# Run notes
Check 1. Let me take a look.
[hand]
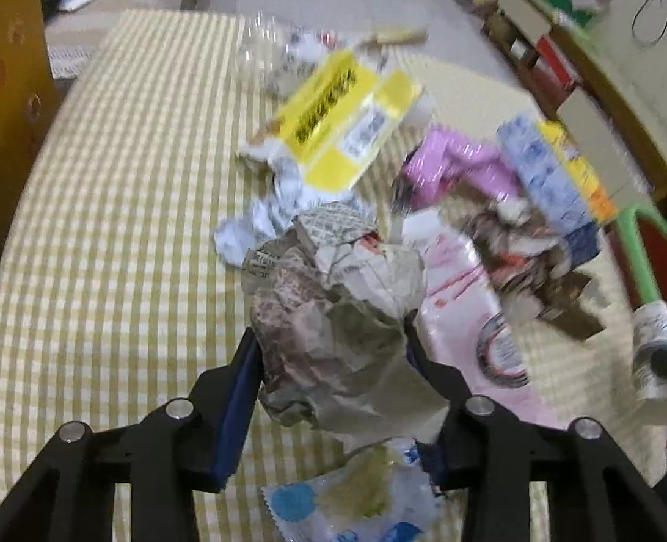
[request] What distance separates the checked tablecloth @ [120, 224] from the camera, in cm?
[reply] 19.4
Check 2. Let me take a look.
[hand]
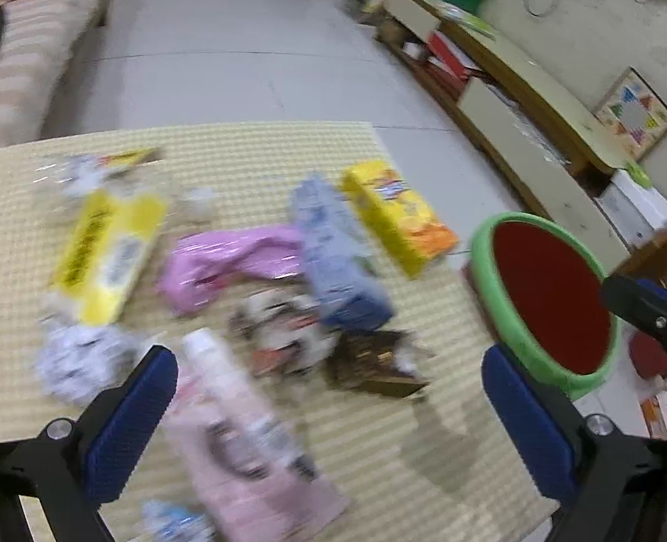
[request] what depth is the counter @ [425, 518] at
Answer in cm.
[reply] 23.9
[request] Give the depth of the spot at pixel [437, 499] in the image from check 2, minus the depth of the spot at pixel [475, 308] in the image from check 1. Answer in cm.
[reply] 7.2
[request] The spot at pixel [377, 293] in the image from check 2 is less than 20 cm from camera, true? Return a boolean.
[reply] False
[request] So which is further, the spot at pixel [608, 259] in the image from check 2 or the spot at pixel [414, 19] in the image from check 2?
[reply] spot at pixel [414, 19] in the image from check 2
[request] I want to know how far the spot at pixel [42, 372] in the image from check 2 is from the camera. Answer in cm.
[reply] 19.3
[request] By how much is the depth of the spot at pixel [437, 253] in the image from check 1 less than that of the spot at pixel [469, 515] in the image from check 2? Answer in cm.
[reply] 6.1
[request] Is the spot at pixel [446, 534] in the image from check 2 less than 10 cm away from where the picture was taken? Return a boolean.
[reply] False
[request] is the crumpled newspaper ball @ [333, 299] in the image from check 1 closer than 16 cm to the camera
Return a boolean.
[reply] True
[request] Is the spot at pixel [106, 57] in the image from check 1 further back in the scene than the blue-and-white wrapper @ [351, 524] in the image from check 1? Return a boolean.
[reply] True
